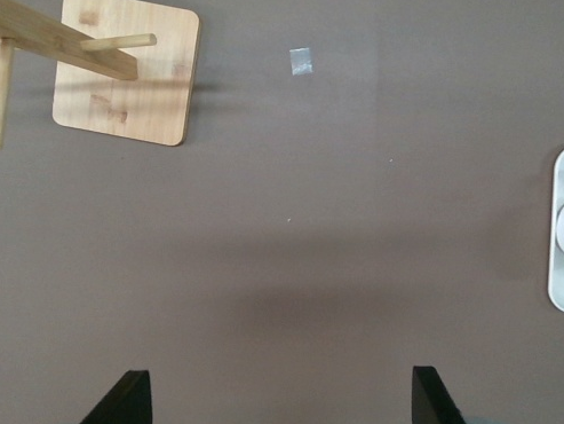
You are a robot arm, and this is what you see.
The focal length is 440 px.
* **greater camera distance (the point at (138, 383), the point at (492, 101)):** The point at (492, 101)
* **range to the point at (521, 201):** 0.535 meters
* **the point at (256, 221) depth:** 0.563 meters
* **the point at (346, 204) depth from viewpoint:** 0.552 meters
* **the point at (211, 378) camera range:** 0.599 meters
